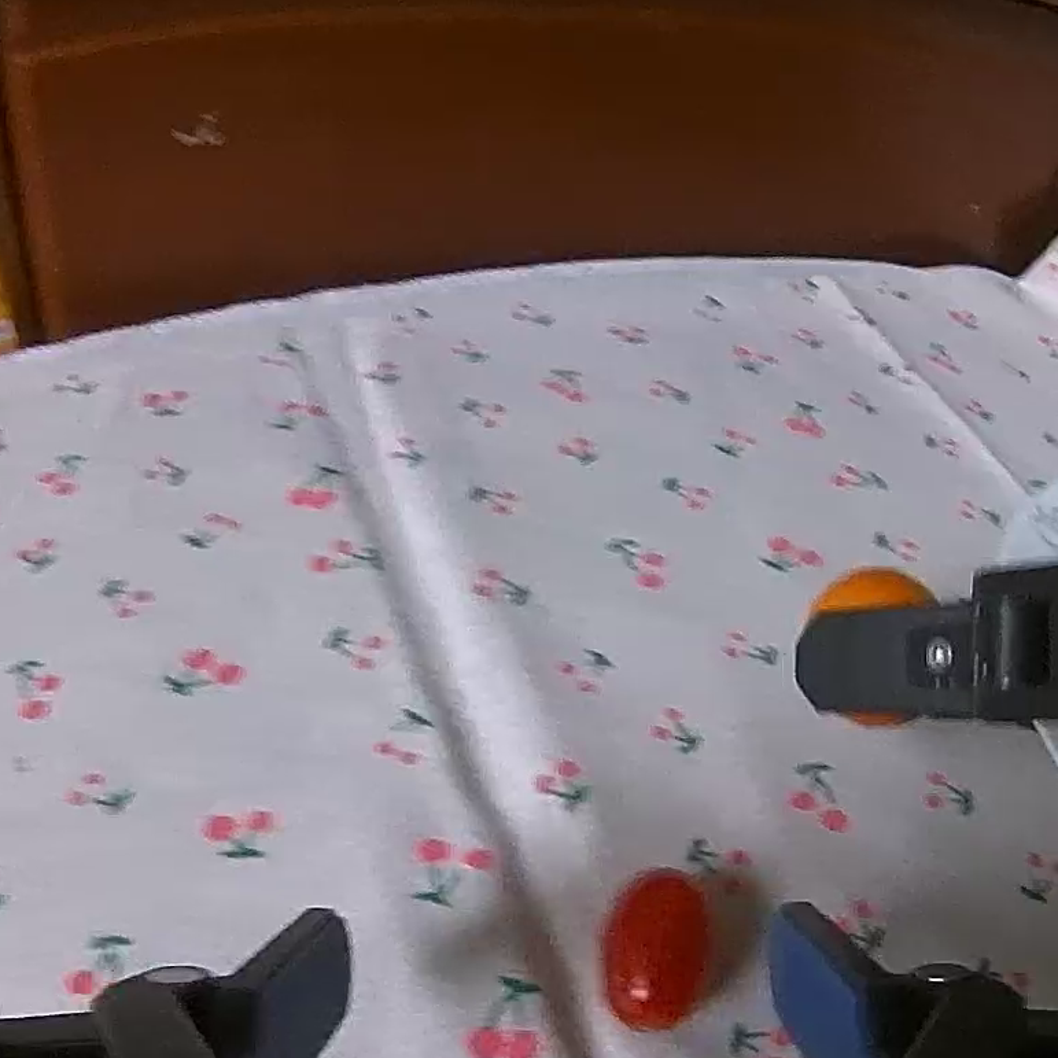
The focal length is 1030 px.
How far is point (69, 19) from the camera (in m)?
0.238
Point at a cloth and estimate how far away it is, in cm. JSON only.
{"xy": [41, 675], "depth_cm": 22.3}
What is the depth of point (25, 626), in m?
0.232
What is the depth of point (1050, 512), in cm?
28.4
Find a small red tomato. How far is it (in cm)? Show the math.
Position in the image: (659, 922)
Opposite edges: (657, 869), (657, 1029)
Apparent size = 1029 - 869 = 160 px
Real size ~ 3.0 cm
Depth = focal length * real size / apparent size = 1030 * 3.0 / 160 = 19.3 cm
